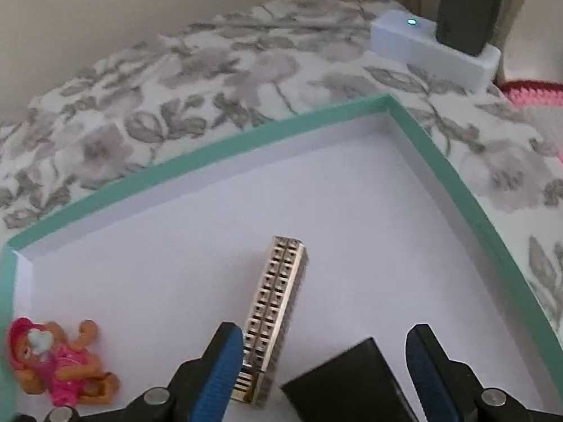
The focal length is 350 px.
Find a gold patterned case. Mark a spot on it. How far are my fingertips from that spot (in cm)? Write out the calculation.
Where the fingertips would meet: pixel (324, 333), depth ~ 12.9 cm
Gold patterned case: pixel (271, 318), depth ~ 14.8 cm
Ahead = object depth - fingertip depth = 14.8 - 12.9 = 1.9 cm
Right of the fingertips ~ -2.3 cm
Down from the fingertips ~ -0.2 cm
Straight-line distance = sqrt(ahead**2 + right**2 + down**2) = sqrt(1.9**2 + (-2.3)**2 + (-0.2)**2) = 3.0 cm
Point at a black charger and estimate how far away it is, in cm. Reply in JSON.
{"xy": [357, 411], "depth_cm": 11.9}
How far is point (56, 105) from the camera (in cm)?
30.1
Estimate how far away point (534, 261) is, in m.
0.176
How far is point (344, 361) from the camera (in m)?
0.129
